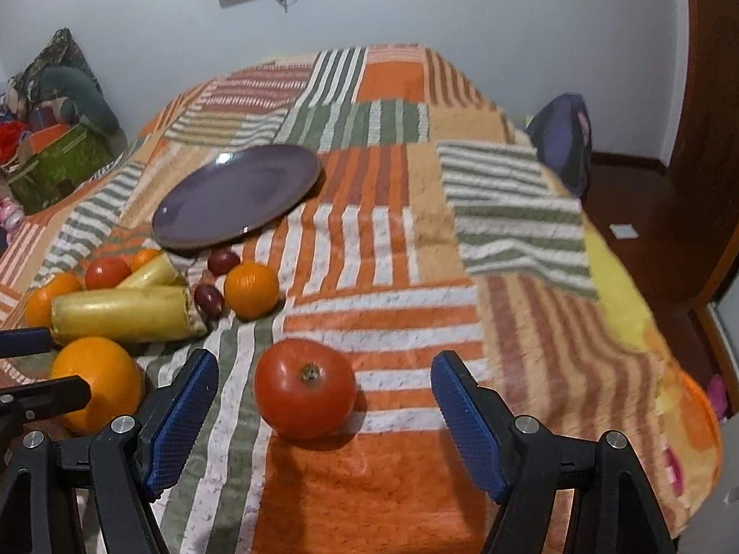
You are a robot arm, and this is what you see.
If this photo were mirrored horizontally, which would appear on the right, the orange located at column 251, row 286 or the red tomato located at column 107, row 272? The red tomato.
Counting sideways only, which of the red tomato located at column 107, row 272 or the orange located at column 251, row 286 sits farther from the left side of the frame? The orange.
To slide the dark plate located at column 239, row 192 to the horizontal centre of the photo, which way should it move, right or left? Right.
